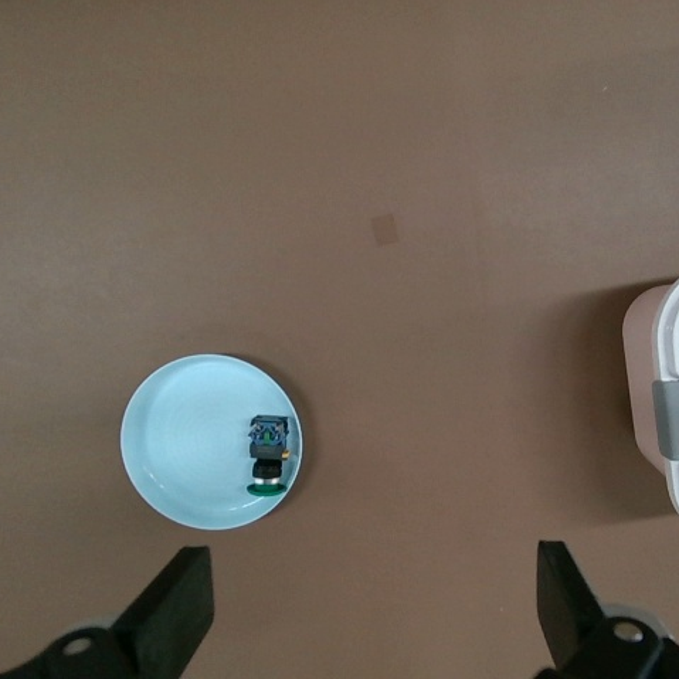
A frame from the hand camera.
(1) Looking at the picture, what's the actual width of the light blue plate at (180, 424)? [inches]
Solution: 7.3
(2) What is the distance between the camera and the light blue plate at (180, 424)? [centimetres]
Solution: 57.2
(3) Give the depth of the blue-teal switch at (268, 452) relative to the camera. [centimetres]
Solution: 54.9
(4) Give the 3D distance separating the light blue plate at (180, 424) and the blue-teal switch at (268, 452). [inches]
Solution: 4.1
